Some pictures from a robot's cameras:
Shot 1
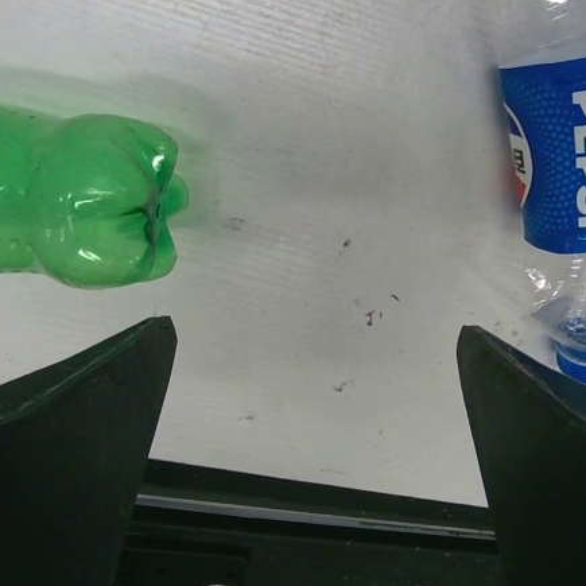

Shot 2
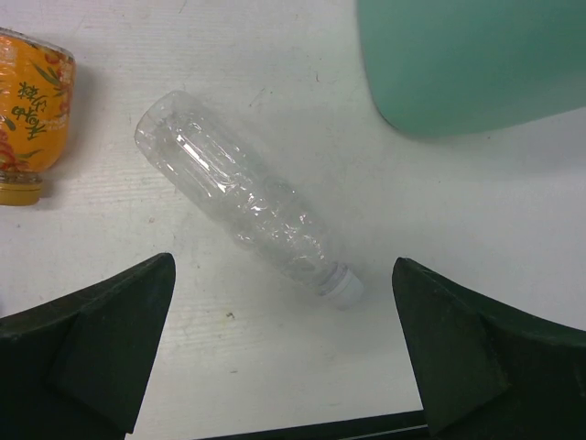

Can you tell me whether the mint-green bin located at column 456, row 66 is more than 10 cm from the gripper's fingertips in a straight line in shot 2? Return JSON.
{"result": true}
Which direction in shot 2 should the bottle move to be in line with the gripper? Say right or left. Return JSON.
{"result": "right"}
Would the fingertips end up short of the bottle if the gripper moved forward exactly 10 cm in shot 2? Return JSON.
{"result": true}
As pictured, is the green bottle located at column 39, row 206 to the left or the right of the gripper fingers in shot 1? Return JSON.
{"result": "left"}
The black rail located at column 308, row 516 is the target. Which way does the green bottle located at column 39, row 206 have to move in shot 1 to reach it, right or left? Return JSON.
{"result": "right"}
